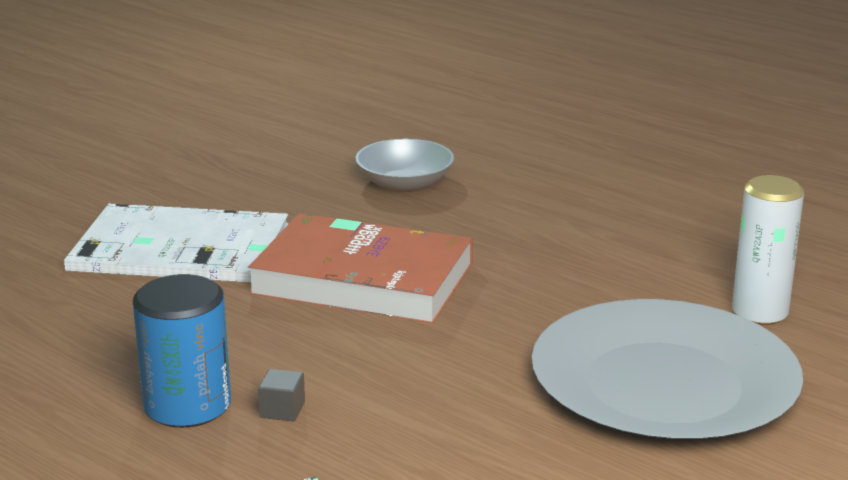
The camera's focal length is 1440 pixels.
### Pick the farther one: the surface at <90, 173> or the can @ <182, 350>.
surface at <90, 173>

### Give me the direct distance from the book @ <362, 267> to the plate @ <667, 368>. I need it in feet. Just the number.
1.0

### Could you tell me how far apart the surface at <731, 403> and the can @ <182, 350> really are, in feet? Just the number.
1.5

